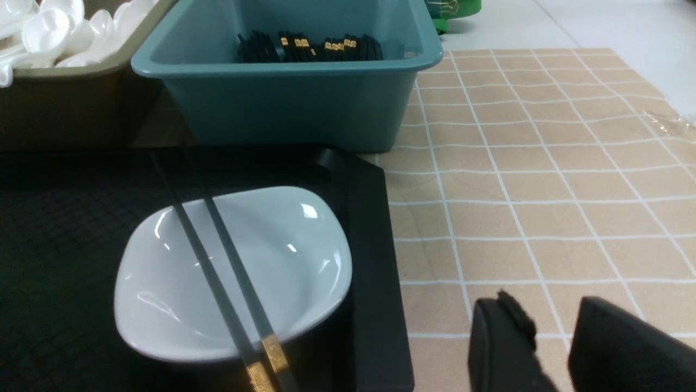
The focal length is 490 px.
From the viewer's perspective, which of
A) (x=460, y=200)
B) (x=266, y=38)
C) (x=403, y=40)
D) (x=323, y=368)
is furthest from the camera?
(x=266, y=38)

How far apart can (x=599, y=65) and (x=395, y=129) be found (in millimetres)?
326

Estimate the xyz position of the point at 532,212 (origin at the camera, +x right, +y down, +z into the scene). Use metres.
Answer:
(0.131, 0.006, 0.373)

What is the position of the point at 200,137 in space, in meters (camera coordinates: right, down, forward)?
(-0.132, -0.057, 0.416)

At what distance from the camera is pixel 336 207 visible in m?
0.371

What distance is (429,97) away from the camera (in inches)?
20.76

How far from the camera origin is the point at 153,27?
1.395 feet

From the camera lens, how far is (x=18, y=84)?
35.4 centimetres

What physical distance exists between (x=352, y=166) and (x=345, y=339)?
147 mm

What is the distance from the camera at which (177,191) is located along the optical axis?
1.264 feet

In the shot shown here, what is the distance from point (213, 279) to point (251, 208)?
5.3 centimetres

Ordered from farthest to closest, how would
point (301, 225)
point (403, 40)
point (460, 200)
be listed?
point (403, 40)
point (460, 200)
point (301, 225)

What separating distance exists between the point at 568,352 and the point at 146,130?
446 millimetres

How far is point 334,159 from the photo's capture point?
0.399 meters

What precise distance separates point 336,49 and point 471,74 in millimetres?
159

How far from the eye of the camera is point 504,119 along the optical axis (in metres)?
0.487

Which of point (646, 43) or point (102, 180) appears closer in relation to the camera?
point (102, 180)

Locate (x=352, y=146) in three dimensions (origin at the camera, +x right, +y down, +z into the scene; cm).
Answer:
(-0.5, -5.1, 42.8)

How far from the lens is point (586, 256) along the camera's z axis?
1.103 feet

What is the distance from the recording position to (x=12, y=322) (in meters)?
0.284

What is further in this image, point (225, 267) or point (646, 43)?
point (646, 43)

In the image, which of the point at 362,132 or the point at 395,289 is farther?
the point at 362,132

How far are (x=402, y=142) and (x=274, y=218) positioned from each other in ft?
0.586
